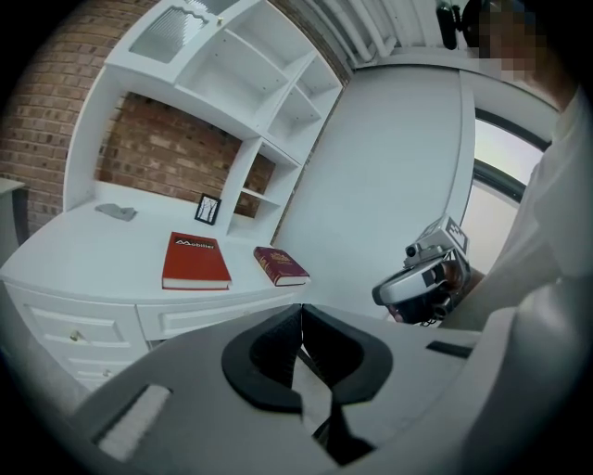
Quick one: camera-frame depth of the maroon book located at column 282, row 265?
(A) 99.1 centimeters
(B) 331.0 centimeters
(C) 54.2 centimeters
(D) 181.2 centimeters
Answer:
(C) 54.2 centimeters
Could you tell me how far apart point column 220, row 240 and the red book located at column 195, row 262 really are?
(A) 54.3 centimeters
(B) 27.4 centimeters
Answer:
(B) 27.4 centimeters
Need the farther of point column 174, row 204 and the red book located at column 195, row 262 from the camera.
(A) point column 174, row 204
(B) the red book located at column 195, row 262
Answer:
(A) point column 174, row 204
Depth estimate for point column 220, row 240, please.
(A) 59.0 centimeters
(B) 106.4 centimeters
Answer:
(A) 59.0 centimeters
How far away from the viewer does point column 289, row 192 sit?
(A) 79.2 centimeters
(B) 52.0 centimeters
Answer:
(A) 79.2 centimeters
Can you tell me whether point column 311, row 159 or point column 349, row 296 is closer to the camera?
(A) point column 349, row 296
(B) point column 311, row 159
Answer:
(A) point column 349, row 296
